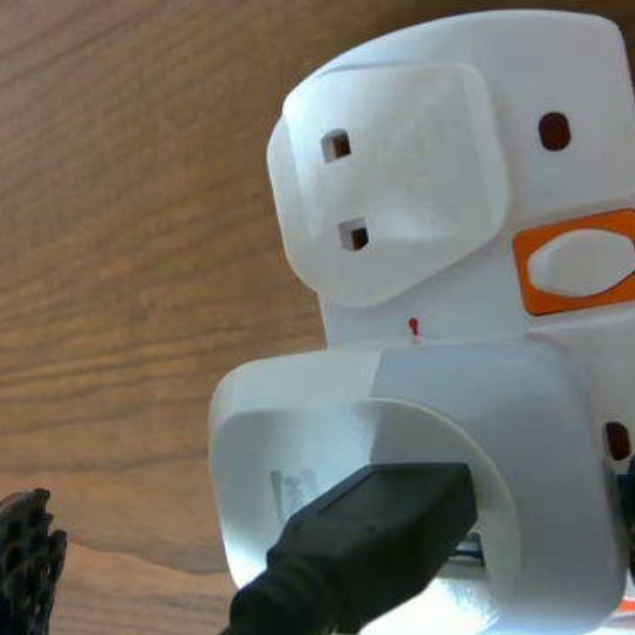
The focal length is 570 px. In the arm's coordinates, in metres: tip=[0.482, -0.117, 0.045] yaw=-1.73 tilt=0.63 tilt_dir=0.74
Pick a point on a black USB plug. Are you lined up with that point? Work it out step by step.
Black USB plug: pixel (373, 537)
Spot straight below the gripper: (312, 524)
Gap right in the picture ≈ 0.023 m
Gap up in the picture ≈ 0.015 m (as if seen from straight overhead; perspective puts the point's pixel below the landing spot)
Picture right, in the arm's axes = (cos(yaw), sin(yaw)) = (cos(-1.73), sin(-1.73)) = (-0.159, -0.987)
Picture up, in the arm's axes = (-sin(yaw), cos(yaw)) = (0.987, -0.159)
Move = gap right * picture right + gap up * picture up = 0.023 * (-0.159, -0.987) + 0.015 * (0.987, -0.159) = (0.011, -0.025) m
Goal = tip + move = (0.482, -0.117) + (0.011, -0.025) = (0.493, -0.142) m
Distance to move = sqrt(0.011^2 + (-0.025)^2) = 0.027 m
Lined up (within 0.02 m)? 0.027 >= 0.02, so no
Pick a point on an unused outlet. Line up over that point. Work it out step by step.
Unused outlet: pixel (399, 168)
Spot straight below the gripper: (312, 524)
Gap right in the picture ≈ 0.006 m
Gap up in the picture ≈ 0.061 m
Picture right, in the arm's axes = (cos(yaw), sin(yaw)) = (cos(-1.73), sin(-1.73)) = (-0.159, -0.987)
Picture up, in the arm's axes = (-sin(yaw), cos(yaw)) = (0.987, -0.159)
Move = gap right * picture right + gap up * picture up = 0.006 * (-0.159, -0.987) + 0.061 * (0.987, -0.159) = (0.059, -0.016) m
Goal = tip + move = (0.482, -0.117) + (0.059, -0.016) = (0.541, -0.133) m
Distance to move = sqrt(0.059^2 + (-0.016)^2) = 0.061 m
Lined up already (within 0.02 m)? 0.061 >= 0.02, so no
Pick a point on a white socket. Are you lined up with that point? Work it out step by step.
White socket: pixel (531, 212)
Spot straight below the gripper: (312, 524)
Gap right in the picture ≈ 0.029 m
Gap up in the picture ≈ 0.052 m
Picture right, in the arm's axes = (cos(yaw), sin(yaw)) = (cos(-1.73), sin(-1.73)) = (-0.159, -0.987)
Picture up, in the arm's axes = (-sin(yaw), cos(yaw)) = (0.987, -0.159)
Move = gap right * picture right + gap up * picture up = 0.029 * (-0.159, -0.987) + 0.052 * (0.987, -0.159) = (0.047, -0.037) m
Goal = tip + move = (0.482, -0.117) + (0.047, -0.037) = (0.529, -0.154) m
Distance to move = sqrt(0.047^2 + (-0.037)^2) = 0.060 m
Lined up (within 0.02 m)? 0.060 >= 0.02, so no
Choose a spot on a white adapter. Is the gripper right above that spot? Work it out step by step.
White adapter: pixel (531, 424)
Spot straight below the gripper: (312, 524)
Gap right in the picture ≈ 0.034 m
Gap up in the picture ≈ 0.022 m
Picture right, in the arm's axes = (cos(yaw), sin(yaw)) = (cos(-1.73), sin(-1.73)) = (-0.159, -0.987)
Picture up, in the arm's axes = (-sin(yaw), cos(yaw)) = (0.987, -0.159)
Move = gap right * picture right + gap up * picture up = 0.034 * (-0.159, -0.987) + 0.022 * (0.987, -0.159) = (0.016, -0.037) m
Goal = tip + move = (0.482, -0.117) + (0.016, -0.037) = (0.498, -0.154) m
Distance to move = sqrt(0.016^2 + (-0.037)^2) = 0.040 m
Lined up (within 0.02 m)? 0.040 >= 0.02, so no
